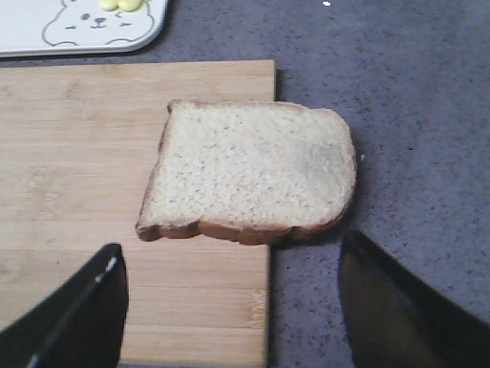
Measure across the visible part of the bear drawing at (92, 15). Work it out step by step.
Physical size ≈ 10.3 cm
Opposite edges: (55, 17), (150, 14)
Size in pixels = sqrt((150 - 55)^2 + (17 - 14)^2) = 95 px
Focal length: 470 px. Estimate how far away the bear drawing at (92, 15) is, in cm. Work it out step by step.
Distance = focal length * physical size / size in pixels = 470 * 10.3 / 95 = 51.0 cm
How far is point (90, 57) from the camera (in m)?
0.455
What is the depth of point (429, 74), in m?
0.390
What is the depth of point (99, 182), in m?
0.347
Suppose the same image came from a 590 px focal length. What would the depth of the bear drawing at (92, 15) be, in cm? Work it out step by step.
Distance = focal length * physical size / size in pixels = 590 * 10.3 / 95 = 64.0 cm
